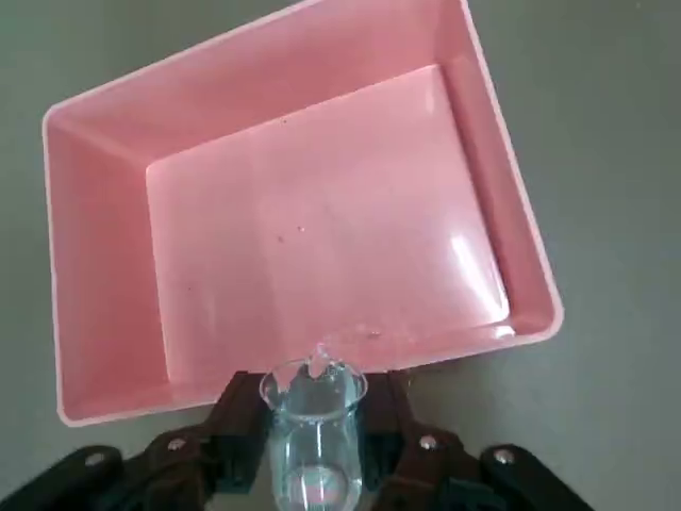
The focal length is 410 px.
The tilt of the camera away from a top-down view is 18°.
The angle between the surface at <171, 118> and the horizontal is 88°.
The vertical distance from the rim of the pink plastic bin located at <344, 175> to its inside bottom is 0.100 meters.
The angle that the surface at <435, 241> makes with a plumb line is 90°.
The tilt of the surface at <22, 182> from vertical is 90°.
